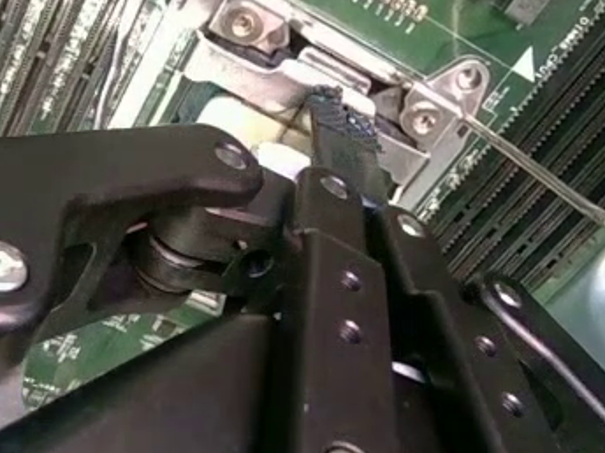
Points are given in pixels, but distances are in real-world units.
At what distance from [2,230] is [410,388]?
0.054 meters

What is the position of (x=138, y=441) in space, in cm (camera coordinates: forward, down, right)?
(6.4, 2.0, -1.5)

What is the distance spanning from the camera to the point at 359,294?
0.092 m

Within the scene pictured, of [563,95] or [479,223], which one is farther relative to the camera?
[479,223]

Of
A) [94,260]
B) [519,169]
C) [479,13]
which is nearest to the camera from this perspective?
[94,260]

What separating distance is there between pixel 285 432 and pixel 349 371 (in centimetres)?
1.3

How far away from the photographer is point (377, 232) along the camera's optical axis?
0.123 m

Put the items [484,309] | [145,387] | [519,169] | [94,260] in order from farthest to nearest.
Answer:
[519,169]
[484,309]
[94,260]
[145,387]

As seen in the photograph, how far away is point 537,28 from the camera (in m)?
0.151

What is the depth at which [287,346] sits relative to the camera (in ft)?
0.261

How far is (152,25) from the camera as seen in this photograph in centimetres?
14.5

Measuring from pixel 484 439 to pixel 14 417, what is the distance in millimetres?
50

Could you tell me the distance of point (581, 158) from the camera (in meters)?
0.170

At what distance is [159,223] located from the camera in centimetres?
10.6

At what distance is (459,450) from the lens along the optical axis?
0.270ft

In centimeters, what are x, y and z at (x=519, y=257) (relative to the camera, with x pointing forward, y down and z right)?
(18.7, 0.8, 5.7)

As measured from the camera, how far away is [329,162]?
134 mm

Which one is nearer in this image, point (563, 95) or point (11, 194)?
point (11, 194)

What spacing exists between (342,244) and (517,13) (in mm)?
73

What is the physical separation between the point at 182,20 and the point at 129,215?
0.065 metres

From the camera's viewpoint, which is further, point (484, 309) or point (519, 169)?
point (519, 169)

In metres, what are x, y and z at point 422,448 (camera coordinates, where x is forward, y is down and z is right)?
(0.083, 0.026, 0.014)

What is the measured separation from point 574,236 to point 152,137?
123 mm
